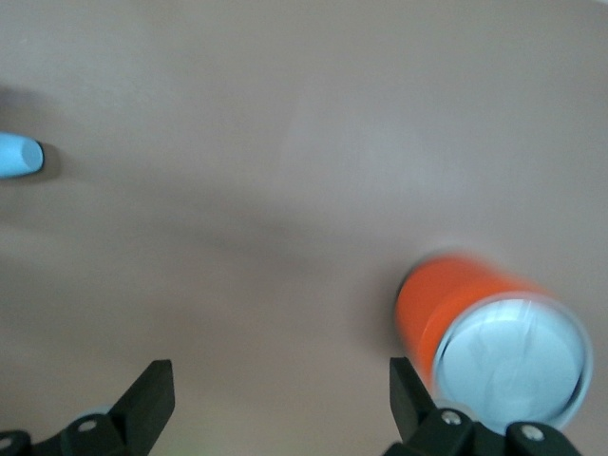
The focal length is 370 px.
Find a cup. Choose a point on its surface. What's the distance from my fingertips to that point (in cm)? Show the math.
Where the fingertips would meet: pixel (282, 363), depth ≈ 16.4 cm
Cup: pixel (16, 156), depth ≈ 56.6 cm
Ahead = object depth − fingertip depth = 56.6 − 16.4 = 40.2 cm
Right of the fingertips ≈ -44.0 cm
Down from the fingertips ≈ -17.4 cm
Total distance = √(ahead² + right² + down²) = √(40.2² + (-44.0)² + (-17.4)²) = 62.1 cm
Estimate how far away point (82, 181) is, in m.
0.623
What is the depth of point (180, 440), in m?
0.677
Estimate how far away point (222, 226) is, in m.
0.612
